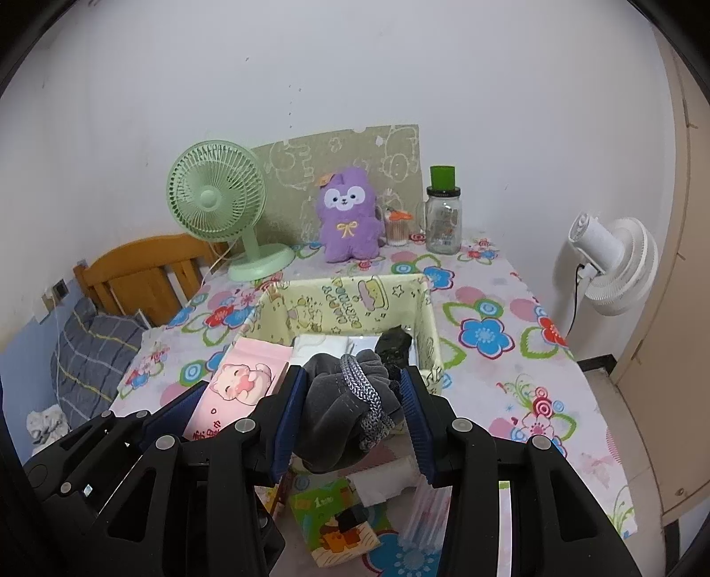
### If the arm must stay on the far side of the green fan from the purple plush, which side of the green fan should it be on, right or left?
Left

### In the camera image, is it false that the green fan isn't on the grey drawstring pouch's right?
No

